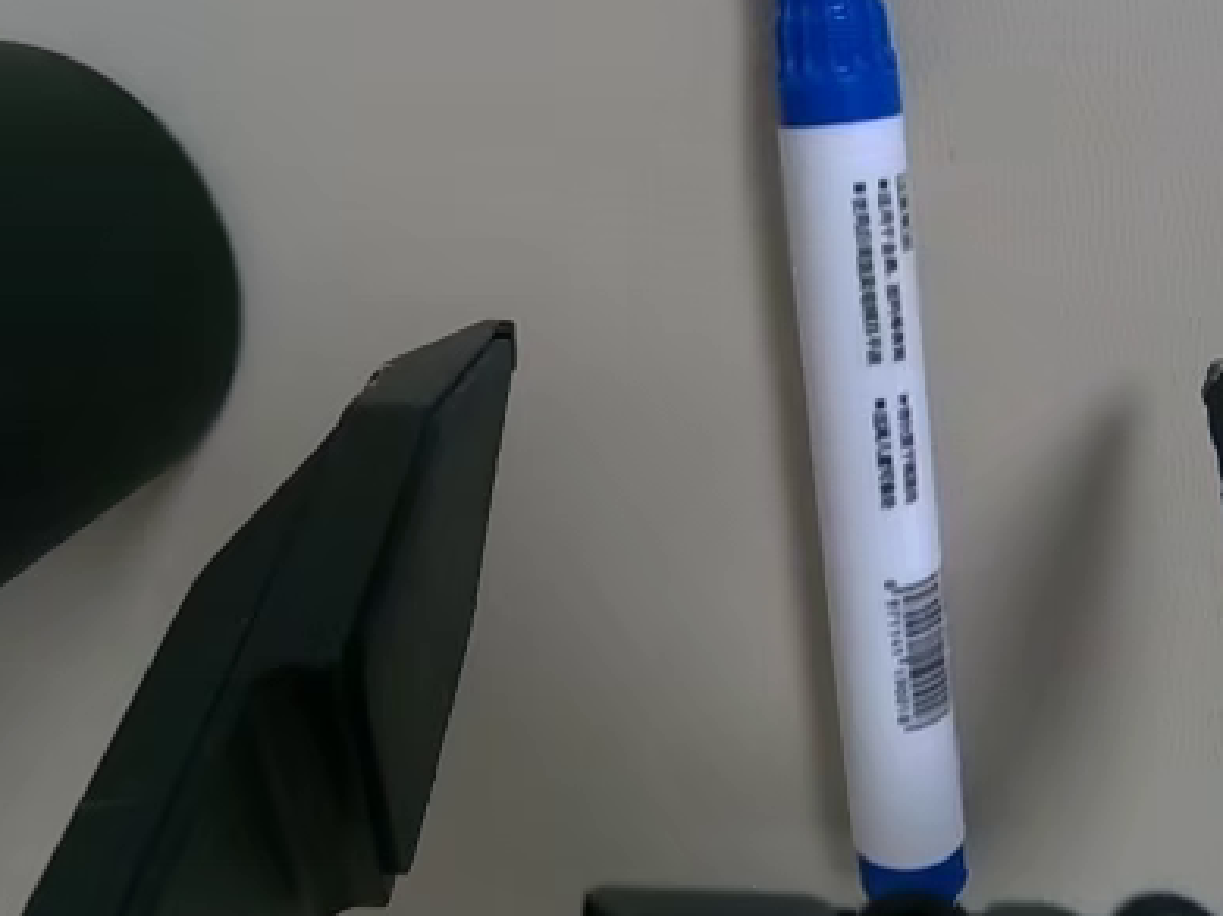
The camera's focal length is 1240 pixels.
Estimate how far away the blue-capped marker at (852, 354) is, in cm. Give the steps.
Actual size ≈ 1.4 cm
Opposite edges: (800, 359), (922, 348)
Size in pixels = √((922 - 800)² + (359 - 348)²) = 122 px
Distance = focal length · actual size / size in pixels = 1240 · 1.4 / 122 = 14.2 cm
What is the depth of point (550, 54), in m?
0.152
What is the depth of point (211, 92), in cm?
16.1
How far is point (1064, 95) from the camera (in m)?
0.144
